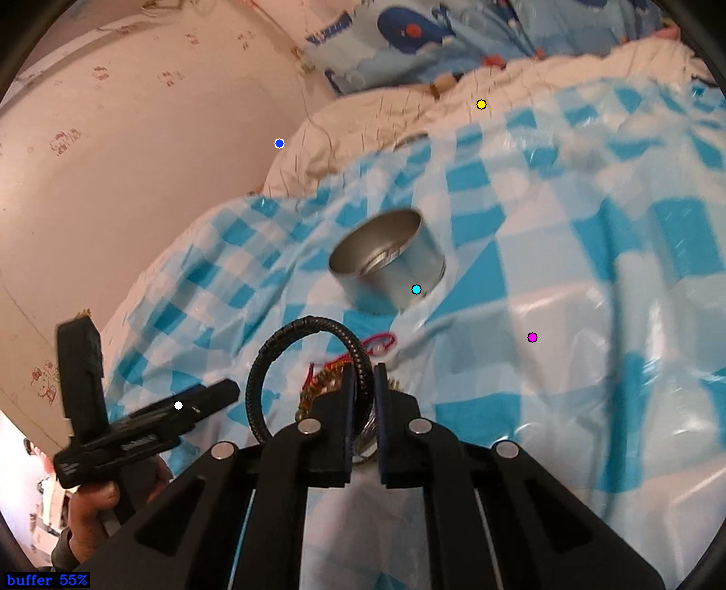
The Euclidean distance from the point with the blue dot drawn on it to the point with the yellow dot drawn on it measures eighty-seven centimetres.
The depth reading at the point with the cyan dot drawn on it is twenty-three centimetres.
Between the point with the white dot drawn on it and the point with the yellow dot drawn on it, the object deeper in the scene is the point with the yellow dot drawn on it.
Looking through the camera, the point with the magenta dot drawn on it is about thirteen centimetres away.
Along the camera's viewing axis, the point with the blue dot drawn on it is one hundred four centimetres out.
